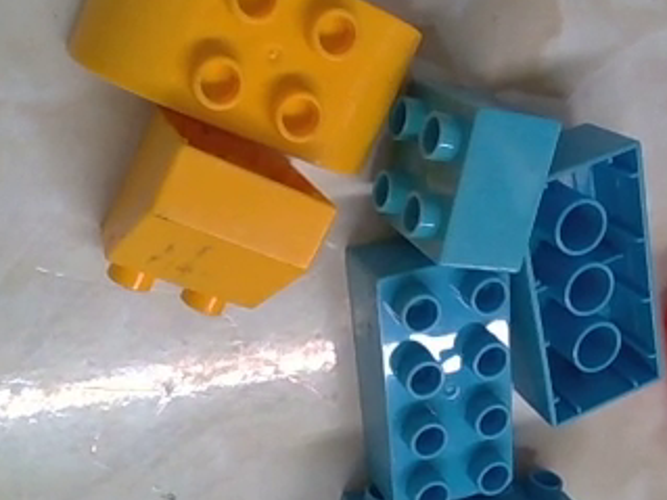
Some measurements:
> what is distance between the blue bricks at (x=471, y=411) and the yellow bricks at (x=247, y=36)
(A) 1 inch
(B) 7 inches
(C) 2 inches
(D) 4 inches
(D)
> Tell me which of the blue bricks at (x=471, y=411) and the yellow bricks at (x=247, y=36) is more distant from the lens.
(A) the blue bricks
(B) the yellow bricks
(A)
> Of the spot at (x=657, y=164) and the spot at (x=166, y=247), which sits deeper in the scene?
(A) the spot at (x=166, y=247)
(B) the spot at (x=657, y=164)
(B)
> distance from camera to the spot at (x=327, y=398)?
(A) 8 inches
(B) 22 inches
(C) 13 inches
(A)
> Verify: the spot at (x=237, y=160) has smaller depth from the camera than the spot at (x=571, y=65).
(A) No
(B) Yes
(B)
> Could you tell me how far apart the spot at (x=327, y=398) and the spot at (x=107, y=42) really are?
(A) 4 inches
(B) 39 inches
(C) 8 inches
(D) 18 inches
(A)
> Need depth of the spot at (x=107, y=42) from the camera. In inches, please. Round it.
6 inches
